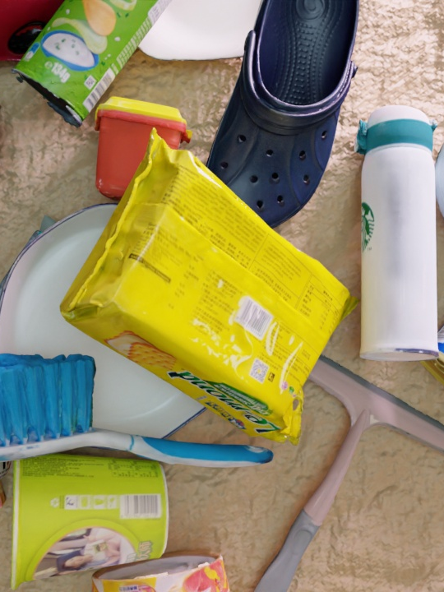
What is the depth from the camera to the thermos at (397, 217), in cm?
66.7
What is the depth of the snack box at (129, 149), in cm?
64.4
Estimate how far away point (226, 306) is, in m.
0.57
